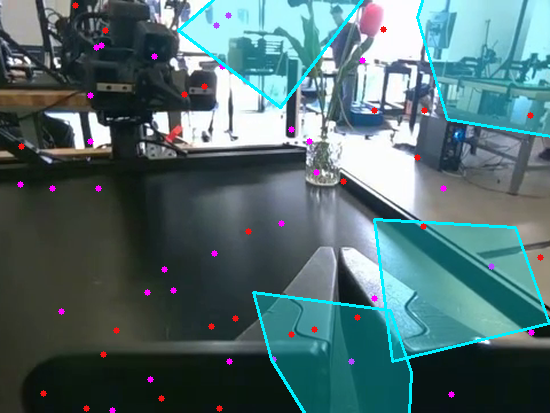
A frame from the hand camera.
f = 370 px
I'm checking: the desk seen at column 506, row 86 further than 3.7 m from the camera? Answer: Nope.
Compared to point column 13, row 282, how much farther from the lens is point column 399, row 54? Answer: 3.97 m.
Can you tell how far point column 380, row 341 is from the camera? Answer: 0.07 m.
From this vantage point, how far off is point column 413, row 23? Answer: 4.13 m.
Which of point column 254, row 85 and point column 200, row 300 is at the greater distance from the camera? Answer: Point column 254, row 85.
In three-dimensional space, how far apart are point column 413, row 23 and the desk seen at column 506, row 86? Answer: 1.70 m.
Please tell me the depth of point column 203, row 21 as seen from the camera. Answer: 4.18 m.
